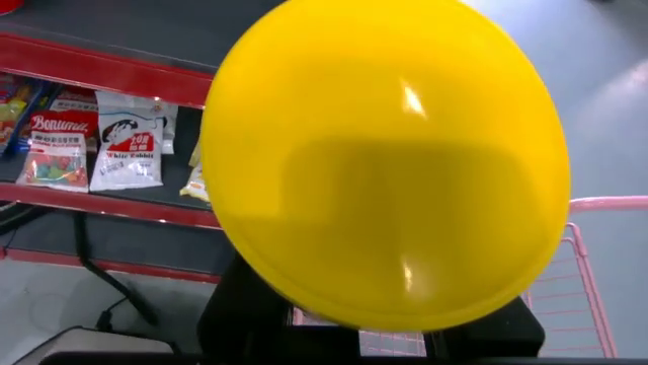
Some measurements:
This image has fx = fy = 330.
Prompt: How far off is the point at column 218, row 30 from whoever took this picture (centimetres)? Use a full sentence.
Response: The point at column 218, row 30 lies at roughly 38.3 centimetres from the camera.

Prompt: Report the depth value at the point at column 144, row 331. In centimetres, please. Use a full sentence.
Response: From the viewpoint of this photo, the point at column 144, row 331 is 103.1 centimetres away.

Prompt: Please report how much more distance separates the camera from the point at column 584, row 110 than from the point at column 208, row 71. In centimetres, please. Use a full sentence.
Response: Depth-wise, the point at column 584, row 110 exceeds the point at column 208, row 71 by 152.0 centimetres.

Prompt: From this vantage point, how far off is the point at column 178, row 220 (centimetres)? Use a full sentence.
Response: In camera coordinates, the point at column 178, row 220 has a depth of 71.7 centimetres.

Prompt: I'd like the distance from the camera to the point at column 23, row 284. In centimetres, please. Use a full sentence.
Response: From the viewpoint of this photo, the point at column 23, row 284 is 100.0 centimetres away.

